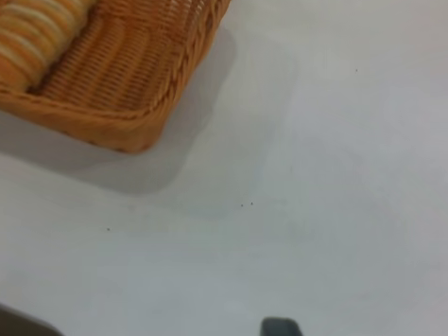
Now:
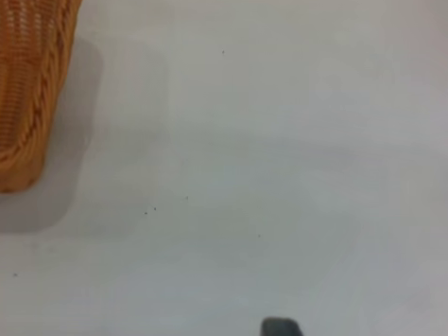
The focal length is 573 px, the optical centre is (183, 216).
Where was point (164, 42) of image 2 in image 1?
[302, 47]
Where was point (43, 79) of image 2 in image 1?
[185, 53]
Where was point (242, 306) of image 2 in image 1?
[314, 320]
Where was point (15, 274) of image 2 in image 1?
[107, 229]
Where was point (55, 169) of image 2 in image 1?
[167, 142]
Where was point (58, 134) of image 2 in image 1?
[178, 110]
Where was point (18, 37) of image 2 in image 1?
[167, 11]
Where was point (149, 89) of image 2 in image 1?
[275, 89]
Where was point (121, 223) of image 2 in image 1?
[216, 209]
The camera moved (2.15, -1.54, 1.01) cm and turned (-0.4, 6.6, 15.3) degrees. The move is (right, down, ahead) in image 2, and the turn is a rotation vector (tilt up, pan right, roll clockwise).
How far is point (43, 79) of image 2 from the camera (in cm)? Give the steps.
In image 1: (185, 53)
Lens distortion: small
Without the rotation = (185, 53) rotated by (0.4, -6.6, -15.3) degrees = (75, 61)
Disparity in x = 75 - 43 = 32 px
Pixels from centre = 75 - 183 = -108 px
Depth = (focal length * move right - pixels from centre * move ahead) / disparity = (573 * 2.15 - (-108) * 1.01) / 32 = (1231.95 - (-109.08)) / 32 = 1341.03 / 32 = 41.9 cm
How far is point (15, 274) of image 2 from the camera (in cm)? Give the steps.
In image 1: (107, 229)
Lens distortion: small
Without the rotation = (107, 229) rotated by (0.4, -6.6, -15.3) degrees = (45, 254)
Disparity in x = 45 - 15 = 30 px
Pixels from centre = 45 - 183 = -138 px
Depth = (focal length * move right - pixels from centre * move ahead) / disparity = (573 * 2.15 - (-138) * 1.01) / 30 = (1231.95 - (-139.38)) / 30 = 1371.33 / 30 = 45.7 cm
